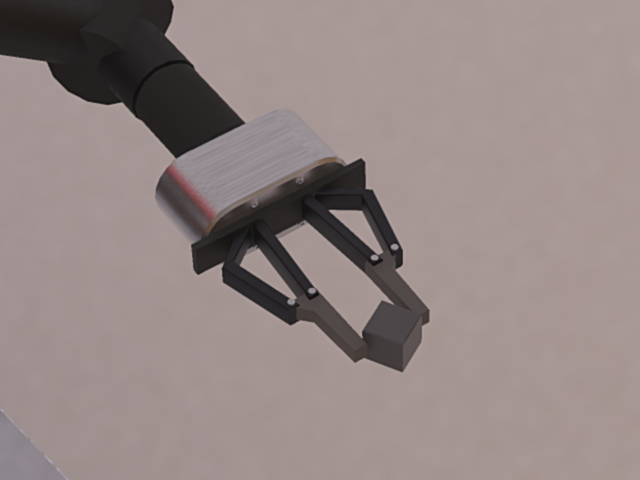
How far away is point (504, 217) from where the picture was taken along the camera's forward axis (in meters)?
2.525

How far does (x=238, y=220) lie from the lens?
137.1 centimetres

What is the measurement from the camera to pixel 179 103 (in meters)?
1.426

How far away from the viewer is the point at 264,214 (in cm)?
137.4

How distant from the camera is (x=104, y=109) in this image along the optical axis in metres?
2.662

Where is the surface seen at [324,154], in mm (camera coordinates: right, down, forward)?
(3, -53, 1390)

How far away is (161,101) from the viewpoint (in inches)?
56.43

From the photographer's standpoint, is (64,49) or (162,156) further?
(162,156)

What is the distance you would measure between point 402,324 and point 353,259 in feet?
0.246

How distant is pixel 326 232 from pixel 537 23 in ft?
4.641

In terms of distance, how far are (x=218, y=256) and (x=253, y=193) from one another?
0.045 m

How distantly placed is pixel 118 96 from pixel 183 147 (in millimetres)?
82

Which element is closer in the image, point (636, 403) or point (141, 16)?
point (141, 16)

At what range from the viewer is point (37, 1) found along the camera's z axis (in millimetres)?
1441

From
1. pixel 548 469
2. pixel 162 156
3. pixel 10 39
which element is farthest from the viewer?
pixel 162 156

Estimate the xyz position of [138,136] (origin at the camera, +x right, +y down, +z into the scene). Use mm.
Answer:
(-214, -122, 2629)

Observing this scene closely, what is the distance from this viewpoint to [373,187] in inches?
100.87

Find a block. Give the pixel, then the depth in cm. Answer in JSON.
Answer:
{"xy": [392, 335], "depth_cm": 130.5}
